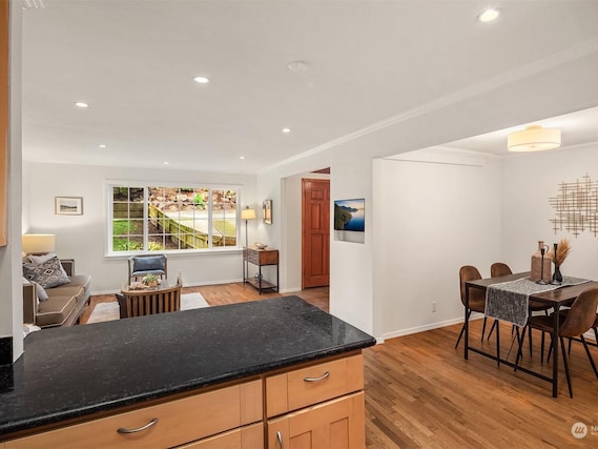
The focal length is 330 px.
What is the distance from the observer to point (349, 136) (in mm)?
4019

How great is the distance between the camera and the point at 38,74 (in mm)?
2372

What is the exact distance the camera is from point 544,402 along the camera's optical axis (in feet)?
8.37

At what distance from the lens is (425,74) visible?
2.23 meters

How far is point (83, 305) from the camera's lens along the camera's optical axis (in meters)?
4.68

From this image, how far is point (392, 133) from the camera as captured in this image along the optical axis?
336 cm

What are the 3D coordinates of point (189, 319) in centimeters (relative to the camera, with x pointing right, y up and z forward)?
(-59, -51, 181)

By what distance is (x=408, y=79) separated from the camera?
2327mm

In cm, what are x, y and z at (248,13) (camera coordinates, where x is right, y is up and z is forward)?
(-24, 102, 161)

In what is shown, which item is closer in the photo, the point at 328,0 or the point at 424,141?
the point at 328,0

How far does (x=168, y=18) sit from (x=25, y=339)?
1.65m

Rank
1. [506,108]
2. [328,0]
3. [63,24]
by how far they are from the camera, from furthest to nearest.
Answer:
[506,108] → [63,24] → [328,0]

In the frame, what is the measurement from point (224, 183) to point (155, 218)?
1586 millimetres

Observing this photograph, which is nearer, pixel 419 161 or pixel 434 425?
pixel 434 425

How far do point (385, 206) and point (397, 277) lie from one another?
2.94 ft

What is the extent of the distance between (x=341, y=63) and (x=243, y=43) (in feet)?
2.05

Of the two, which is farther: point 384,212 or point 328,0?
point 384,212

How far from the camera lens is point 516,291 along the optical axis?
3.00m

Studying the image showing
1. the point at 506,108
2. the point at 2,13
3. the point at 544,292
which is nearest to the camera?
the point at 2,13

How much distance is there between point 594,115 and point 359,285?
2814mm

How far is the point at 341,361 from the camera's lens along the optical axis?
4.63 ft

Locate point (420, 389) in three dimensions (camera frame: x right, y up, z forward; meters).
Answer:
(1.05, -1.42, 2.79)

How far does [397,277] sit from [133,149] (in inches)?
164
